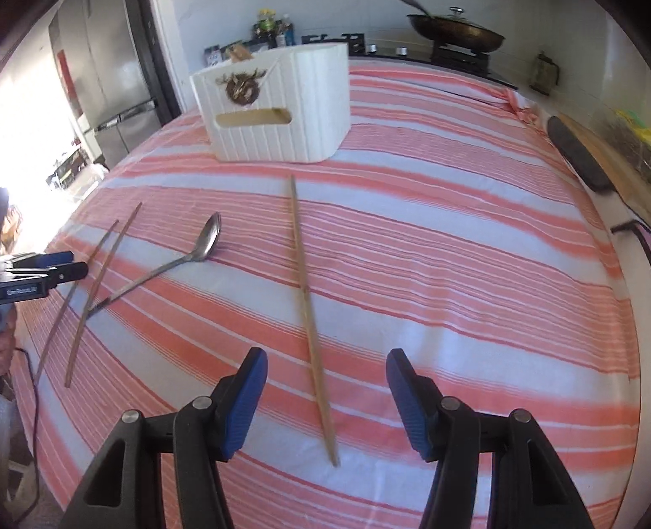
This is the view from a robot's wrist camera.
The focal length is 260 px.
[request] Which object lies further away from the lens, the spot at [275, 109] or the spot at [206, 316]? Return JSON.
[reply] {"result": "spot at [275, 109]"}
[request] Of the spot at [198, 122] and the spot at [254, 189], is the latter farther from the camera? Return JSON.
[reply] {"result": false}
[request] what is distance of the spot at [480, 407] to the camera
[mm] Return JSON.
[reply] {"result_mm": 110}
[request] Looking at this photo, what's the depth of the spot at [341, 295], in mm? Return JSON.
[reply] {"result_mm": 162}
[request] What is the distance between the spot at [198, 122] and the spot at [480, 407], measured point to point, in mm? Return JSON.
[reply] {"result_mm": 597}
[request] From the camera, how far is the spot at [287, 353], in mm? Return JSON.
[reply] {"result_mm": 141}
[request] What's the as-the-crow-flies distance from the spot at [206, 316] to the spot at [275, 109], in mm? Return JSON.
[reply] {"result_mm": 197}
